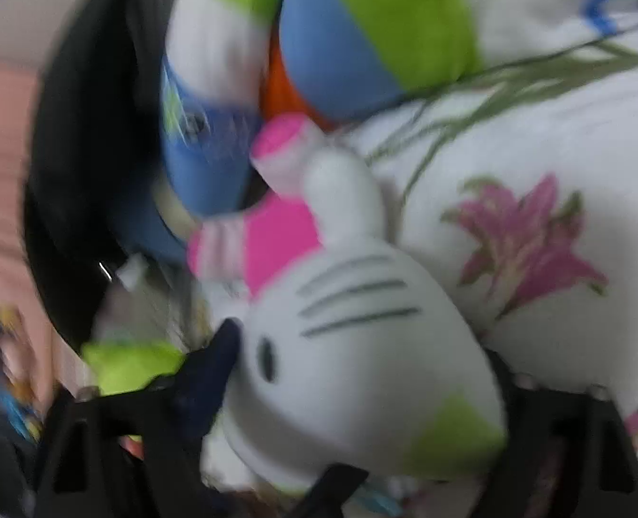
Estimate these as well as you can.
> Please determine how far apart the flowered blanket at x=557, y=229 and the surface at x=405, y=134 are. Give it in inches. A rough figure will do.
4
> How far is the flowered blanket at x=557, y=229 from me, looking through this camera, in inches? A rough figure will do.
3
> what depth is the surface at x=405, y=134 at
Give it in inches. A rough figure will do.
6
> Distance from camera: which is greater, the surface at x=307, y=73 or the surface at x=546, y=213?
surface at x=307, y=73
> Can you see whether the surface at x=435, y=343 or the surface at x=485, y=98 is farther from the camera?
surface at x=485, y=98
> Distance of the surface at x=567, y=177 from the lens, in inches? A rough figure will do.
3
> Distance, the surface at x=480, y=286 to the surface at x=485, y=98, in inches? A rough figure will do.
3
